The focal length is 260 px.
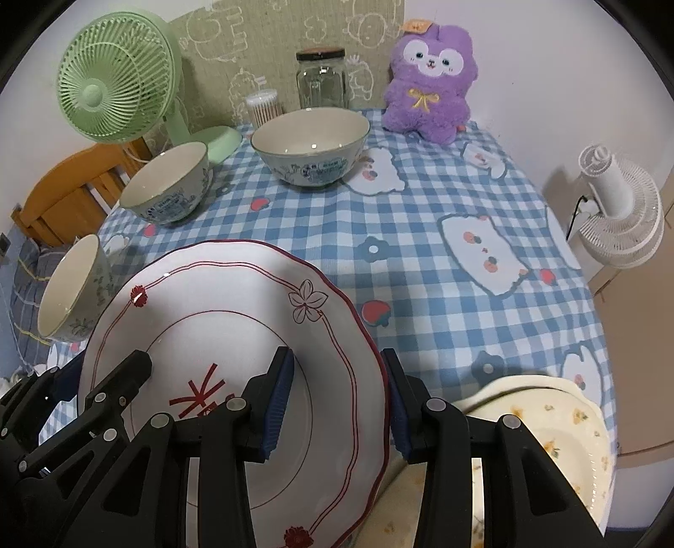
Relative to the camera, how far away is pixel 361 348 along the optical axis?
0.10m

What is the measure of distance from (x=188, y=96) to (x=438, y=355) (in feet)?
1.91

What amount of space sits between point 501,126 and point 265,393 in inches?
24.17

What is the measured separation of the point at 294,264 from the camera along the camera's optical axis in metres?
0.12

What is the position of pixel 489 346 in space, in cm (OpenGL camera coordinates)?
(12.2, -4.5, -17.6)

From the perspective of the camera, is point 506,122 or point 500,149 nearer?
point 500,149

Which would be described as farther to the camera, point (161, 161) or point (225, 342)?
point (161, 161)

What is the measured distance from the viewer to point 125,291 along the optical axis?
0.12 meters

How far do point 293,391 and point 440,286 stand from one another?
14.8 centimetres

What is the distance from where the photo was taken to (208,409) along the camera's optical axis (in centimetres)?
11.9

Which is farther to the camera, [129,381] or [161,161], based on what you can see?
[161,161]

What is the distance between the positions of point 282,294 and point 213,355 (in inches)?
2.15

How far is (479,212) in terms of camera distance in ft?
0.82

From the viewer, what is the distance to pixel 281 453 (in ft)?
0.36

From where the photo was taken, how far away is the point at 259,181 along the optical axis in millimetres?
300

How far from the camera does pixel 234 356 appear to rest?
131mm

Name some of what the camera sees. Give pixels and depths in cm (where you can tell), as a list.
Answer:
- worktop [421,237]: 23.5 cm
- yellow-flowered plate [557,425]

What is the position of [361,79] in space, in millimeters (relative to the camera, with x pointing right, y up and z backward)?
(47, 371, -346)
